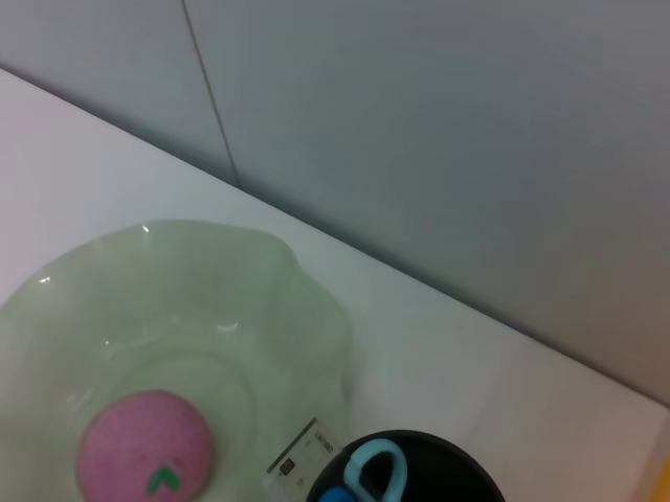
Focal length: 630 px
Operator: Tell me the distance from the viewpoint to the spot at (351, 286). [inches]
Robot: 16.6
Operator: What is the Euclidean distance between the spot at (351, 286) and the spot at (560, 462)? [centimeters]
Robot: 16.3
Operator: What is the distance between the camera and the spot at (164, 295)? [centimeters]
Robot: 40.3
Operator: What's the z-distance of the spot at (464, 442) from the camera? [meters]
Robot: 0.361
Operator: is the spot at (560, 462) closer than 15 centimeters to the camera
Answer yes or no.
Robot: no
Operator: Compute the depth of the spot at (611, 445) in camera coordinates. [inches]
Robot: 14.0
